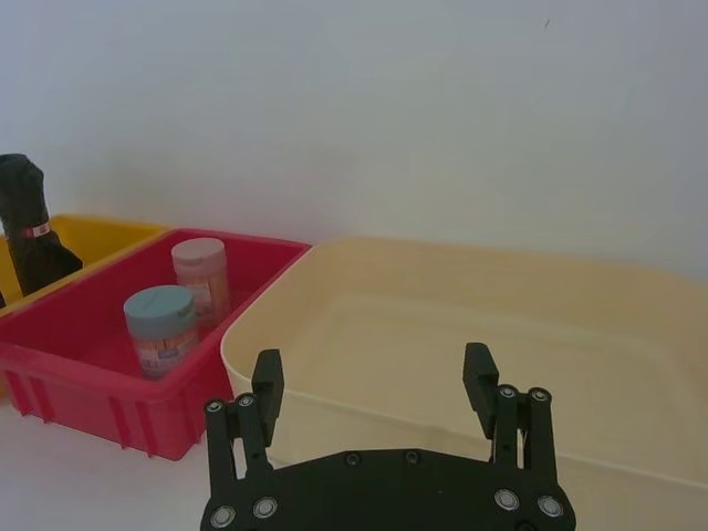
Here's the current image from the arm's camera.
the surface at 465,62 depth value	14.4 in
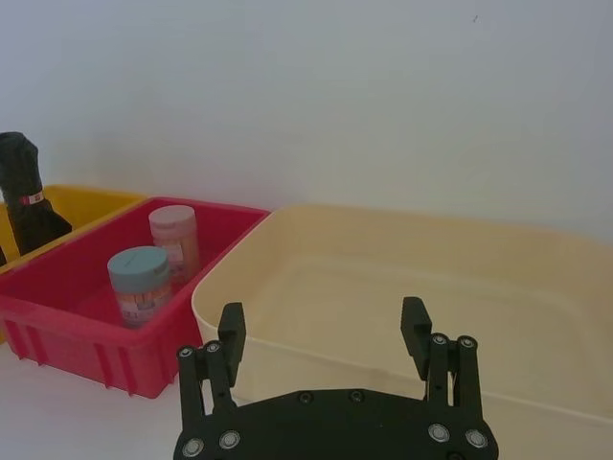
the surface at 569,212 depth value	14.9 in
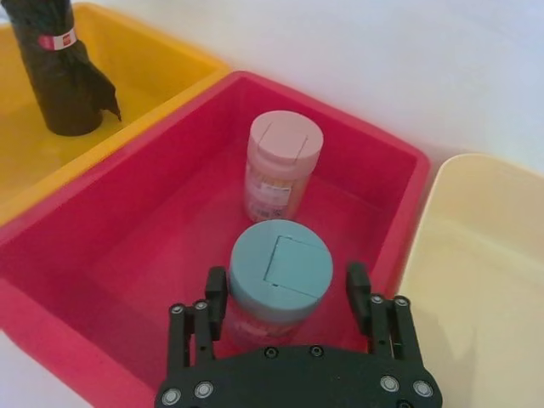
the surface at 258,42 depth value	11.8 in
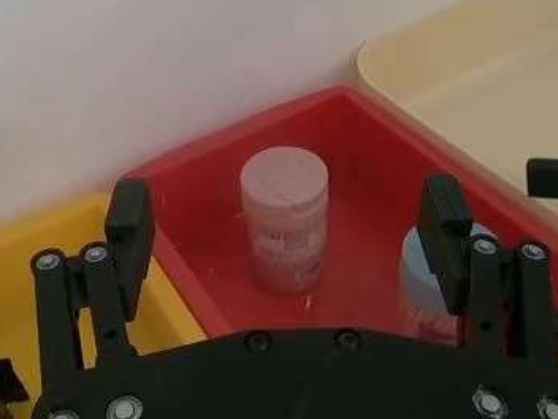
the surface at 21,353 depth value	14.5 in
